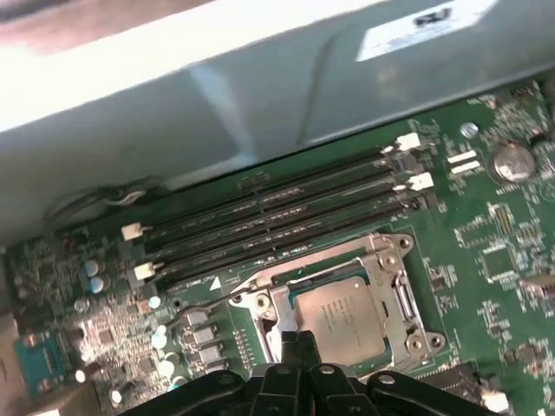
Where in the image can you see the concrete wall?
No concrete wall visible

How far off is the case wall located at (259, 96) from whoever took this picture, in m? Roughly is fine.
Approx. 0.09 meters

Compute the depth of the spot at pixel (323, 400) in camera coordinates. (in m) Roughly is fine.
Approx. 0.09 meters

